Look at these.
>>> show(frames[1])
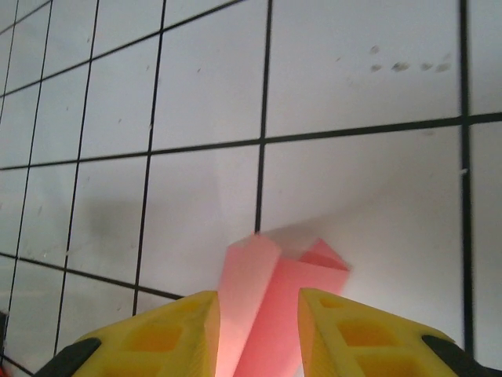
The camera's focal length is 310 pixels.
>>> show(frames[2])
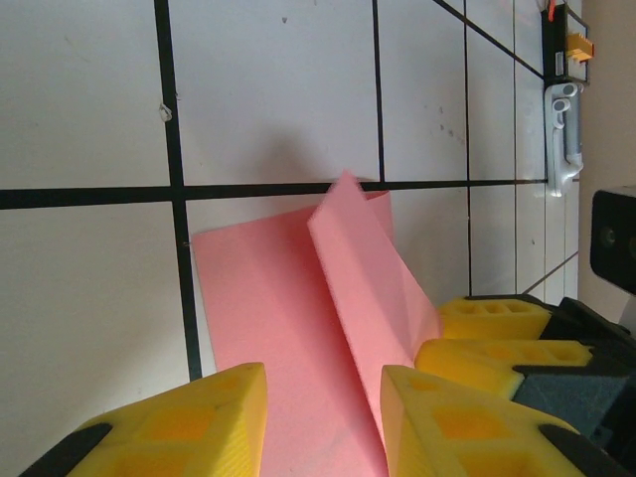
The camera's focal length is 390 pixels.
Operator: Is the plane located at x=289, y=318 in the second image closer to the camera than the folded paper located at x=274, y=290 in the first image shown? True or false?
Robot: true
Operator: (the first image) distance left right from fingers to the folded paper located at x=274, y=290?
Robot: 1.1 centimetres to the right
